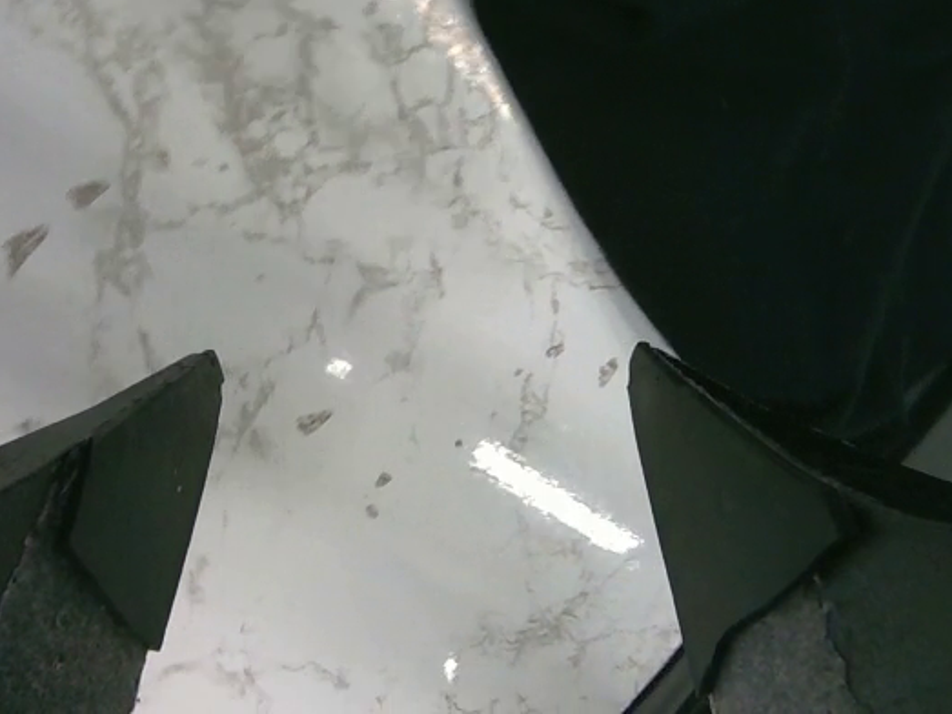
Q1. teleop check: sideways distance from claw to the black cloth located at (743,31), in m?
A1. 0.093 m to the right.

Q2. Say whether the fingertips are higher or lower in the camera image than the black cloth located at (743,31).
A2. Lower.

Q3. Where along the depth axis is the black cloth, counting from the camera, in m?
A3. Around 0.205 m.

